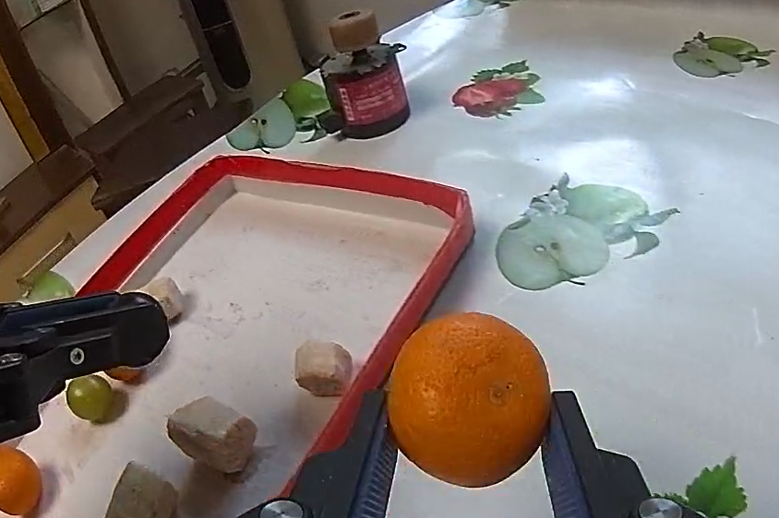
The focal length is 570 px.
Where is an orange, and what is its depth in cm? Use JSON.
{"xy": [468, 384], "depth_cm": 10.4}
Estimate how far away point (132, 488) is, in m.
0.19
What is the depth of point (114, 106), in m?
1.80
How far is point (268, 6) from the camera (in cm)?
181.3
